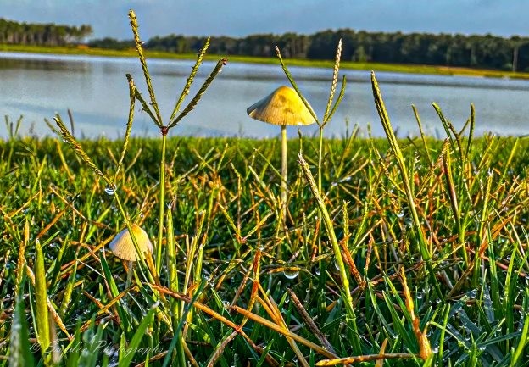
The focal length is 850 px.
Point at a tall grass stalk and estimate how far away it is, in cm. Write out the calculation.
Pixel: (405, 183)
Endpoints: (371, 71), (442, 300)
Apparent size = √((442 − 371)² + (300 − 71)²) = 240 px
Real size ≈ 8.2 cm
Depth = focal length × real size / apparent size = 850 × 8.2 / 240 = 29.0 cm
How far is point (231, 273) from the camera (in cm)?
38.2
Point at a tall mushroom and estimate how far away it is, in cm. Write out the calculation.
Pixel: (281, 116)
Endpoints: (280, 87), (283, 223)
Apparent size = √((283 − 280)² + (223 − 87)²) = 136 px
Real size ≈ 7.0 cm
Depth = focal length × real size / apparent size = 850 × 7.0 / 136 = 43.8 cm
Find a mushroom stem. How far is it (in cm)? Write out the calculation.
Pixel: (284, 175)
Endpoints: (283, 225), (284, 125)
Apparent size = √((284 − 283)² + (225 − 125)²) = 100 px
Real size ≈ 5.1 cm
Depth = focal length × real size / apparent size = 850 × 5.1 / 100 = 43.4 cm
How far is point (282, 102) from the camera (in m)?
0.44
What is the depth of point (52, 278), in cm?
36.1
